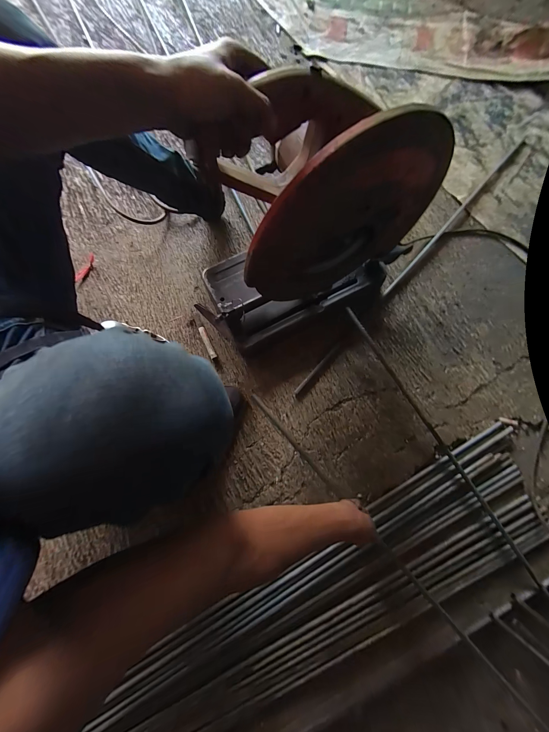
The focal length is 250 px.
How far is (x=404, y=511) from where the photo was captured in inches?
24.49

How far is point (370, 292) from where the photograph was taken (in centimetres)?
68.9

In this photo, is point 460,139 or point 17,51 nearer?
point 17,51

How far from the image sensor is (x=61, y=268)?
365 mm

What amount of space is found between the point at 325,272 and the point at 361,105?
0.845 ft

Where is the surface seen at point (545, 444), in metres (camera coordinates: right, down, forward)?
(0.732, 0.211, 0.678)

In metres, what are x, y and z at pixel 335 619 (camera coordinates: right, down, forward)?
(0.141, 0.588, 0.586)

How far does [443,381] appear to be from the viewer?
0.70m

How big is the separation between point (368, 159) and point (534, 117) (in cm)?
121.5

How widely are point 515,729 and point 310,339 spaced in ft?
3.44

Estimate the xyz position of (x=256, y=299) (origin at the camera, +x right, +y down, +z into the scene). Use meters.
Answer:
(-0.047, -0.171, 0.640)

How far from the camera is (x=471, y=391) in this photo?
699mm

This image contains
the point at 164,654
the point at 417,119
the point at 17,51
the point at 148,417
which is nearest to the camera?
the point at 148,417

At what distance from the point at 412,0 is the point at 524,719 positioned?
7.689 feet

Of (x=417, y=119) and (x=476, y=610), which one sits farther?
(x=476, y=610)

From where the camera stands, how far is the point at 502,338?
72.9 cm

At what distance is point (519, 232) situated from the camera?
0.80m

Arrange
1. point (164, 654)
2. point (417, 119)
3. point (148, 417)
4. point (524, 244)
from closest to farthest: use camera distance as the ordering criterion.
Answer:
point (148, 417), point (417, 119), point (164, 654), point (524, 244)

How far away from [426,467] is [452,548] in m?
0.19

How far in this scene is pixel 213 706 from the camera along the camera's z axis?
0.55 m

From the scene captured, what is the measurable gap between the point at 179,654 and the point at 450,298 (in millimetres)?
1131

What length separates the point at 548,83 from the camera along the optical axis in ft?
2.96

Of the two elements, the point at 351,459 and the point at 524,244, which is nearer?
the point at 351,459
